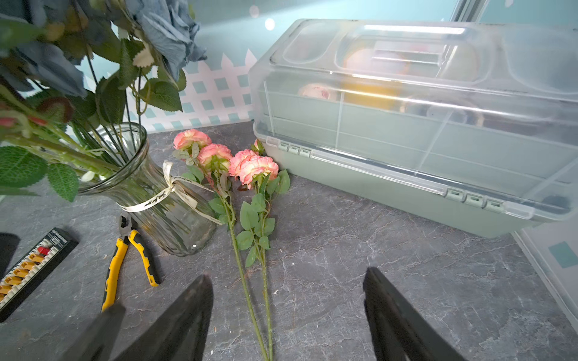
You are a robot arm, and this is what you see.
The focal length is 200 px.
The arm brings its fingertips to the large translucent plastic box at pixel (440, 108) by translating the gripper 0.17 m right, 0.05 m up and 0.16 m forward.
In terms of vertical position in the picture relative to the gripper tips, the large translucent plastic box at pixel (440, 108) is further up.
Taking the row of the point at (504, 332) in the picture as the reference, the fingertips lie above it.
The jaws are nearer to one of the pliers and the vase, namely the vase.
